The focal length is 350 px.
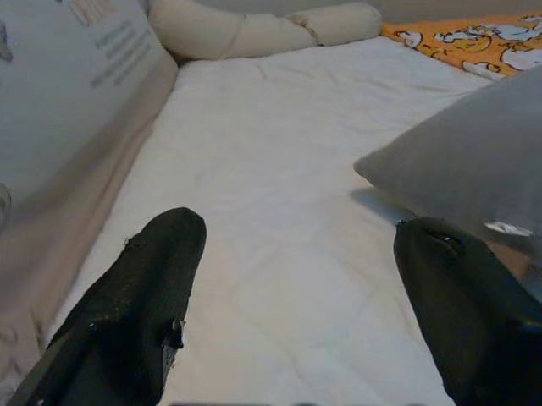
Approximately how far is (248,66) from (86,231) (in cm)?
74.6

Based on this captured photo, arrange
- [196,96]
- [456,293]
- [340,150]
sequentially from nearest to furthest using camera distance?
[456,293], [340,150], [196,96]

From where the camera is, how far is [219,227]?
0.43 metres

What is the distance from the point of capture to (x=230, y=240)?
1.329ft

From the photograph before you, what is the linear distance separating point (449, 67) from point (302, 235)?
70.9 cm

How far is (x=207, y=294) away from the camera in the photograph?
1.115ft

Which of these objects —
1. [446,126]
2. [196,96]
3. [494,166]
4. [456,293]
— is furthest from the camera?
[196,96]

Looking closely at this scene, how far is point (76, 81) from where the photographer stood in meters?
0.48

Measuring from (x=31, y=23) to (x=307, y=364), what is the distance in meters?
0.52

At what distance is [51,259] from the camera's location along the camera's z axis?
371 mm

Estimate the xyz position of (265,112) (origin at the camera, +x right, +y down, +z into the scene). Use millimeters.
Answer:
(-23, -195, 733)

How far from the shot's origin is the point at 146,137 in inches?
26.23

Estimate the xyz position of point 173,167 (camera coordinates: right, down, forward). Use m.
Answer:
(-0.169, -0.060, 0.566)

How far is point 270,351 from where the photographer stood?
0.954 ft

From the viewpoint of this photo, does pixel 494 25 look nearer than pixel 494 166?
No

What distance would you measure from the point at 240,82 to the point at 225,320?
72.3 centimetres

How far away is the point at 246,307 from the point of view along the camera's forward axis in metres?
0.33

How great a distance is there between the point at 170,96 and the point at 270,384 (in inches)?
29.89

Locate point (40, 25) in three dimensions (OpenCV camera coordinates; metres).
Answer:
(-0.312, -0.236, 0.453)

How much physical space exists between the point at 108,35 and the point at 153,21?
441 mm

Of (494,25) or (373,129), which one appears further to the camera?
(494,25)

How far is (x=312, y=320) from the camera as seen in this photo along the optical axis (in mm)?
311

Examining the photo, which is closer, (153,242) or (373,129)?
(153,242)
